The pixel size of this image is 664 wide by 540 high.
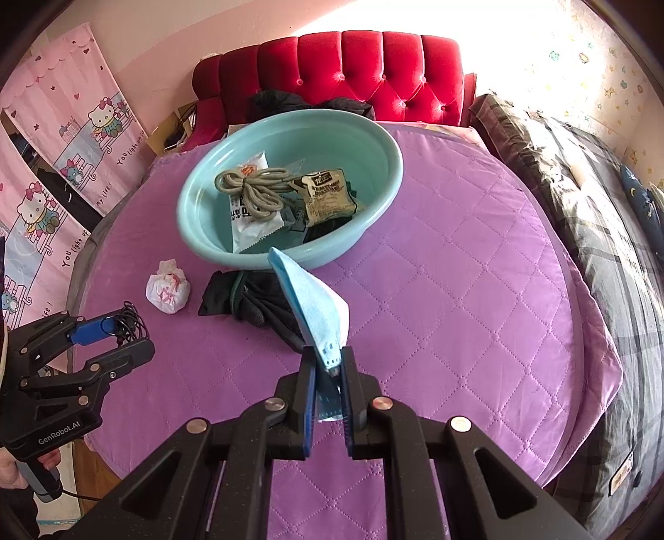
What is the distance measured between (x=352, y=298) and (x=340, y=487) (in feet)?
0.671

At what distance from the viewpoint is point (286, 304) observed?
0.854 feet

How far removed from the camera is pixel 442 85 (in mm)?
753

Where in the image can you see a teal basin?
(390, 166)

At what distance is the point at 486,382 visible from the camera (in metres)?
0.211

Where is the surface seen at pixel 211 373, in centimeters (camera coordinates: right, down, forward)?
(-13.7, 10.0, 26.6)

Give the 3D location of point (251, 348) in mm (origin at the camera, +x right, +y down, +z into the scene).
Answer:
(-86, 68, 274)

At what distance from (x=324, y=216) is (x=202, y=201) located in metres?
0.166

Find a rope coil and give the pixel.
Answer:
[253, 189]

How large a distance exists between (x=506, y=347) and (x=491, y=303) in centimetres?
5.3

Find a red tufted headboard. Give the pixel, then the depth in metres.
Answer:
(374, 71), 0.764 metres

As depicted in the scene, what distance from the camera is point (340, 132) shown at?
310mm

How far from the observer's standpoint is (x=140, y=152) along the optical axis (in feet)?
3.605

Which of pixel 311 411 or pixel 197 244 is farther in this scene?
pixel 197 244

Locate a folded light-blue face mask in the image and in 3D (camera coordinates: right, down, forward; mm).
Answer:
[311, 299], at (-7, 5, 122)

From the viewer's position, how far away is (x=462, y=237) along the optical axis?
286 mm

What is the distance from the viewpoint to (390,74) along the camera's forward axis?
767mm

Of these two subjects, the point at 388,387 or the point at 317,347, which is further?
the point at 388,387

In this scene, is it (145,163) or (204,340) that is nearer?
(204,340)

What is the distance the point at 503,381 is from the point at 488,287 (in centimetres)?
10.8

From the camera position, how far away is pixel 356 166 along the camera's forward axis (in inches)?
12.82
